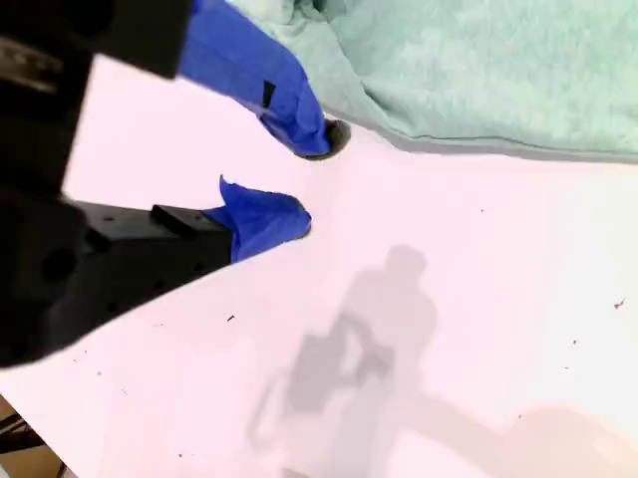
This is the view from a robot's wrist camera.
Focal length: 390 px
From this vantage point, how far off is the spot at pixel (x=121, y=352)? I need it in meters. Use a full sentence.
Relative to the camera, the spot at pixel (x=121, y=352) sits at a depth of 0.259 meters.

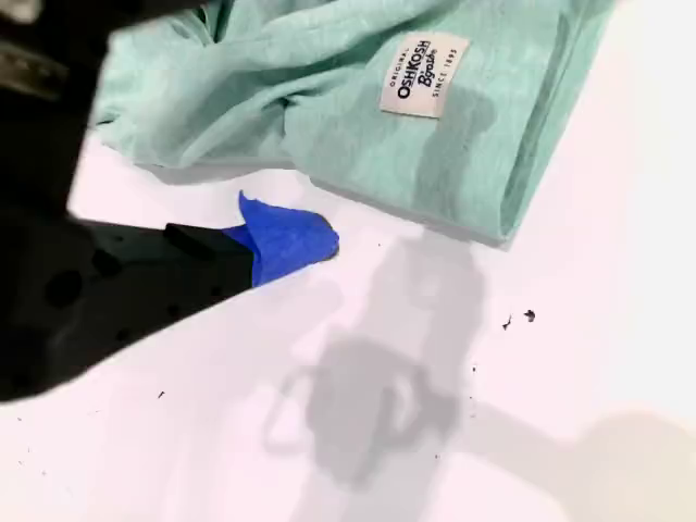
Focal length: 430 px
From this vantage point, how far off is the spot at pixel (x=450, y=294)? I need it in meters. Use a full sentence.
Relative to the camera, the spot at pixel (x=450, y=294) sits at a depth of 0.133 meters.

